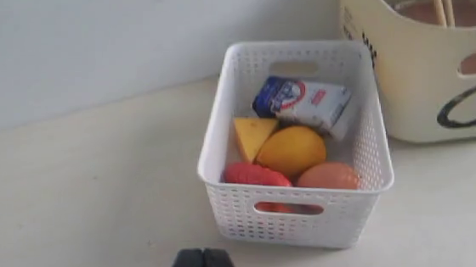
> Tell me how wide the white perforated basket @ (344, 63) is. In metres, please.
Something like 0.144 m.
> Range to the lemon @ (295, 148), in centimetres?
39.2 cm or so.
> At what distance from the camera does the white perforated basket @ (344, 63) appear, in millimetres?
445 mm from the camera.
